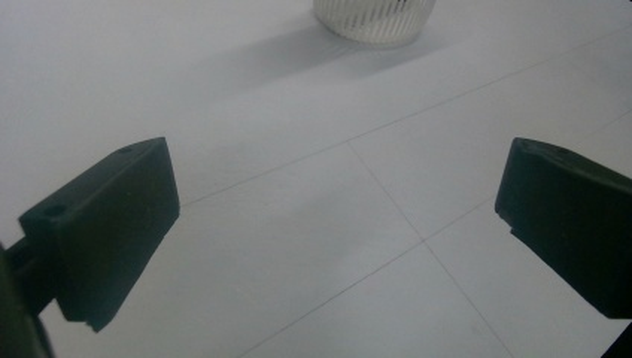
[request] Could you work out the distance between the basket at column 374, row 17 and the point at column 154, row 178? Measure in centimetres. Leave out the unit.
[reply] 27.9
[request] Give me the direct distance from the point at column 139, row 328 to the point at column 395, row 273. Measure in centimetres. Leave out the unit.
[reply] 14.5
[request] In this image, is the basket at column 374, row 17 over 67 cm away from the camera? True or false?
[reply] false
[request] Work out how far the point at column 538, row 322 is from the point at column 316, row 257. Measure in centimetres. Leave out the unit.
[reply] 14.3
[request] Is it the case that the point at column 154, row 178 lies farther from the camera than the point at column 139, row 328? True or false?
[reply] false
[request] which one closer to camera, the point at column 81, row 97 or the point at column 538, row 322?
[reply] point at column 538, row 322
